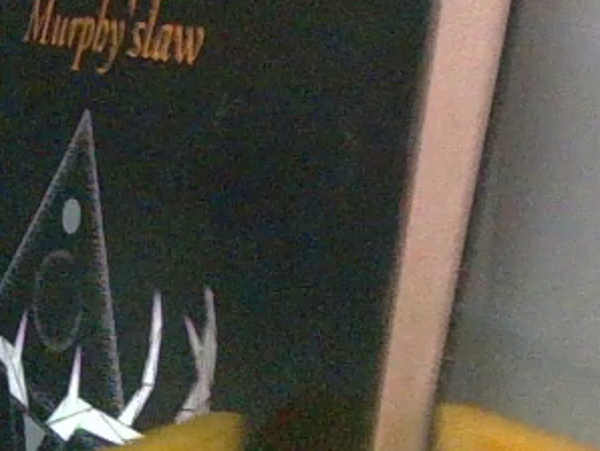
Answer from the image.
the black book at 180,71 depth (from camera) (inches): 4.3
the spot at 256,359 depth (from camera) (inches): 3.8
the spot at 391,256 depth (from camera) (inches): 3.2
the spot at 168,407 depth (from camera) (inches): 4.3
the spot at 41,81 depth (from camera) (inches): 5.7
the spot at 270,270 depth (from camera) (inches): 3.7
